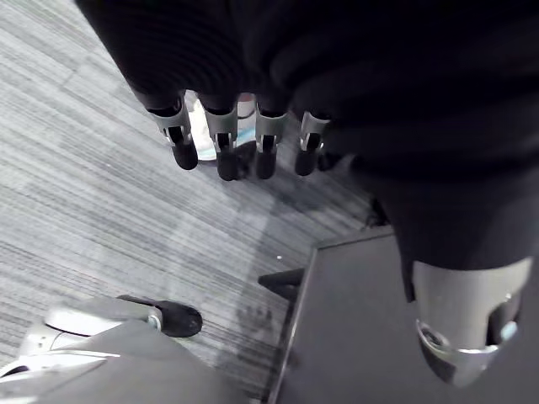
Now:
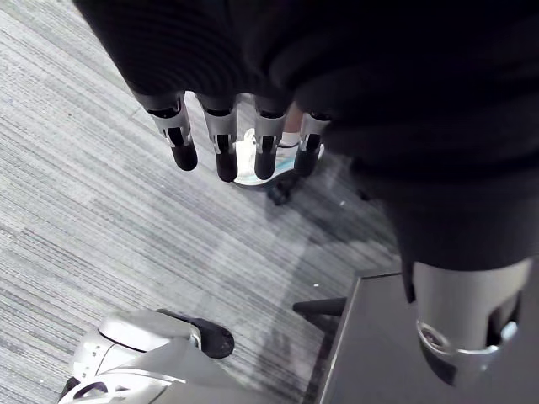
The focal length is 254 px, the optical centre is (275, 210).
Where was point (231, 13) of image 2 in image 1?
on the gripper
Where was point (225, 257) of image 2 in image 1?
[186, 237]
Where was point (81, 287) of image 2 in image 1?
[29, 281]
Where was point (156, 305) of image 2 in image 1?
[116, 292]
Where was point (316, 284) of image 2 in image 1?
[279, 257]
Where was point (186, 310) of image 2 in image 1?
[149, 294]
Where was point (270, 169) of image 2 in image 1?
moved
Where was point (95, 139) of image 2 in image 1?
[22, 115]
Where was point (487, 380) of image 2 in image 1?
hidden
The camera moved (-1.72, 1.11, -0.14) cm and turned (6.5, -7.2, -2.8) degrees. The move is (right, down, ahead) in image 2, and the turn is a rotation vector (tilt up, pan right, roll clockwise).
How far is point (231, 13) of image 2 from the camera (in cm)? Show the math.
In image 1: it moves with the camera, so can't triangulate
Depth ~ 5.4 cm
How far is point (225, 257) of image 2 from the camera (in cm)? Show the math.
In image 1: (186, 237)
Lens distortion: small
With the camera's turn undone = (186, 237) rotated by (-6.5, 7.2, 2.8) degrees = (217, 262)
Parallax in x = 217 - 225 = -8 px, too small to triangulate
Depth ~ 61.4 cm
